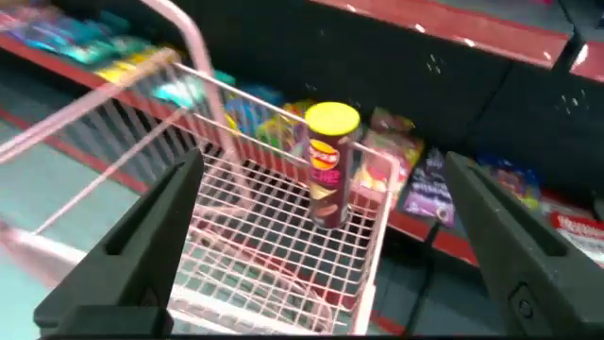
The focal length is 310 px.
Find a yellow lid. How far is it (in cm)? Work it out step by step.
Position in the image: (332, 117)
Edges: (305, 119), (359, 119)
Span in the image = 359 - 305 = 54 px
Real span: about 7.2 cm
Distance = focal length * real span / span in the image = 310 * 7.2 / 54 = 41.3 cm
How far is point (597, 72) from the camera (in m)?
0.38
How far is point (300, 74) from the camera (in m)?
0.92
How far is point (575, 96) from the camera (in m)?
0.66
